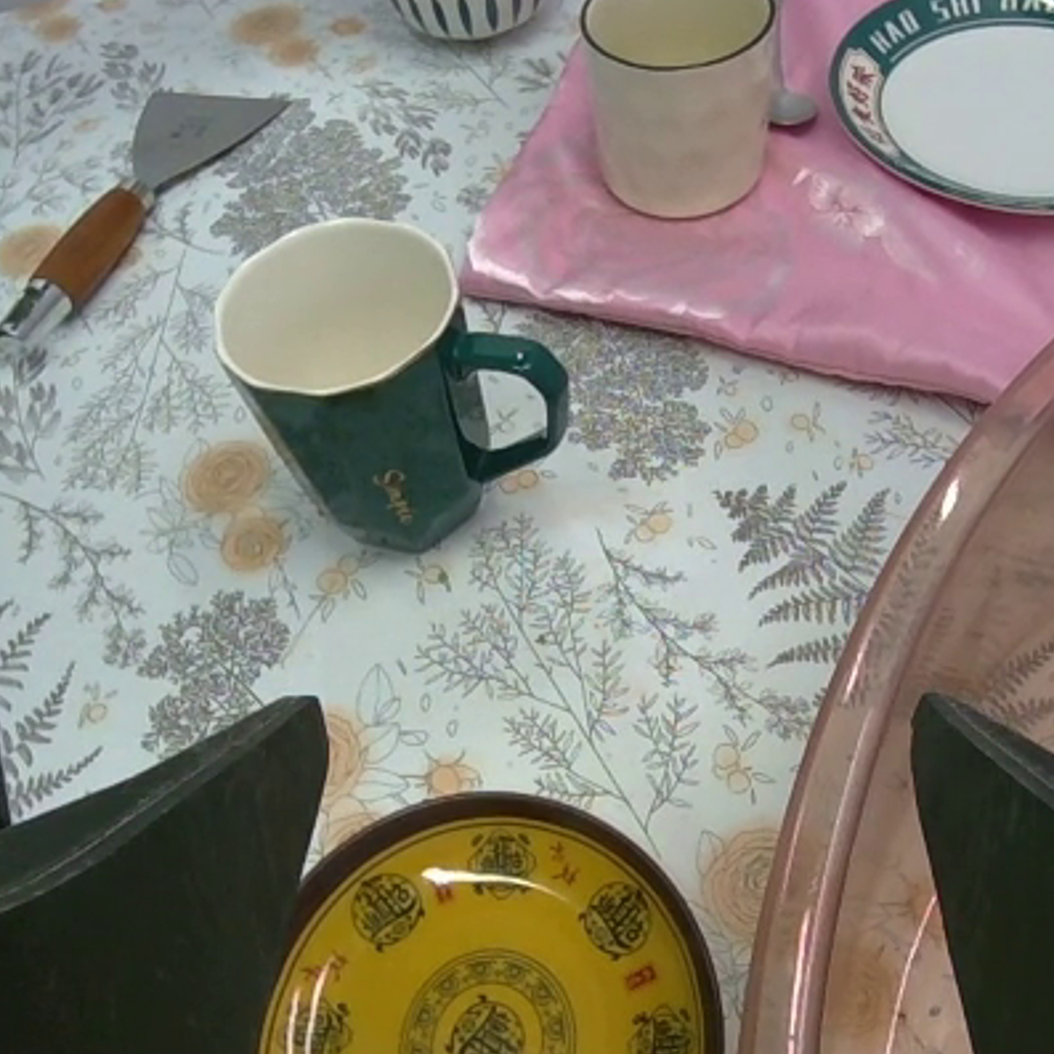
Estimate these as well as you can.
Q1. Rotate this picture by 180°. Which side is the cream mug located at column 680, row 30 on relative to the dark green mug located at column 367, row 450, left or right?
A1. left

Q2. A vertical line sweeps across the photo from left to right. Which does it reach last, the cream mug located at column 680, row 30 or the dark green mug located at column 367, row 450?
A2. the cream mug

